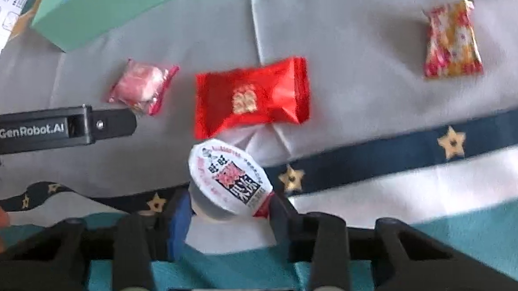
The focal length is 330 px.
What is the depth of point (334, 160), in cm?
16.7
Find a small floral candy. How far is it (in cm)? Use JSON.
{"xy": [451, 42], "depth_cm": 15.5}
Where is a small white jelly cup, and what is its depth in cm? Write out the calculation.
Pixel: (228, 181)
Endpoints: (190, 180), (267, 177)
Size in pixels = sqrt((267 - 190)^2 + (180 - 177)^2) = 77 px
Actual size: about 3.4 cm
Distance from the camera = focal length * actual size / size in pixels = 330 * 3.4 / 77 = 14.6 cm
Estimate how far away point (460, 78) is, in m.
0.153
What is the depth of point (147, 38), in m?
0.288
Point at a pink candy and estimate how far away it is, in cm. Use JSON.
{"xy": [143, 86], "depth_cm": 24.8}
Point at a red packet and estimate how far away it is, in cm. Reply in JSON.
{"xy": [253, 97], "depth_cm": 19.1}
